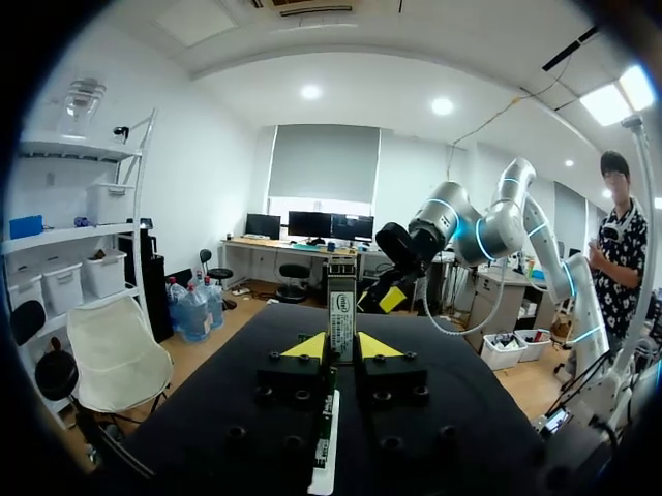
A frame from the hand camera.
the spot at (184, 290) vs the spot at (254, 119) nearer camera: the spot at (184, 290)
farther one between the spot at (238, 275) and the spot at (168, 188): the spot at (238, 275)
larger camera distance the spot at (339, 218) or the spot at (168, 167): the spot at (339, 218)
measured depth of the spot at (390, 211): 3.05 metres
